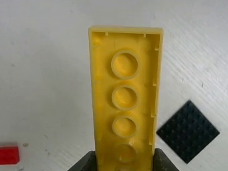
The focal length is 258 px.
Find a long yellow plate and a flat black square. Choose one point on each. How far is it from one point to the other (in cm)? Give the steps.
Long yellow plate: pixel (124, 128), depth ~ 12.9 cm
Flat black square: pixel (187, 130), depth ~ 26.5 cm
Offset in the image plane ~ 6.0 cm
Depth offset = 26.5 - 12.9 = 13.6 cm
Distance = sqrt(offset in the image plane**2 + depth offset**2) = sqrt(6.0**2 + 13.6**2) = 14.9 cm
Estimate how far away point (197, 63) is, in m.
0.254
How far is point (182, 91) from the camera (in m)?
0.258
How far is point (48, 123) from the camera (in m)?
0.256
